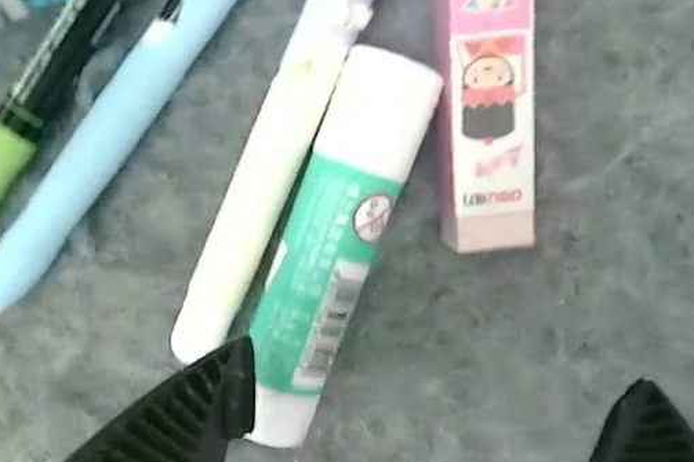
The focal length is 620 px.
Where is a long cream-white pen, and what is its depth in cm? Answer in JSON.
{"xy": [282, 139], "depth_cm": 13.4}
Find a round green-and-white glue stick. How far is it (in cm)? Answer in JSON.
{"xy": [334, 250], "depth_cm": 13.2}
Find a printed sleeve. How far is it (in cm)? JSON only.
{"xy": [486, 90], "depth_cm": 12.5}
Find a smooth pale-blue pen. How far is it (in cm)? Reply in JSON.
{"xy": [116, 95], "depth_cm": 13.1}
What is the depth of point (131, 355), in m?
0.15
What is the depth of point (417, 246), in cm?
14.2
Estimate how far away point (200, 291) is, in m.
0.14
